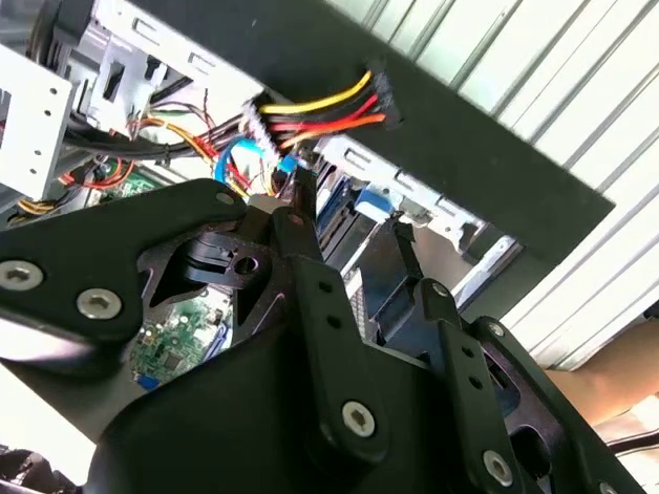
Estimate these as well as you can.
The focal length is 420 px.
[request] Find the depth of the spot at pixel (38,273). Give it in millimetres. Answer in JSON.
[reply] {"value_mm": 63}
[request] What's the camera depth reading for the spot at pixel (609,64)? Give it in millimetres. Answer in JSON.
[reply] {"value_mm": 312}
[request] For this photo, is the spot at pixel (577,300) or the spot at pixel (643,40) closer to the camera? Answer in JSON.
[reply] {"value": "spot at pixel (643,40)"}
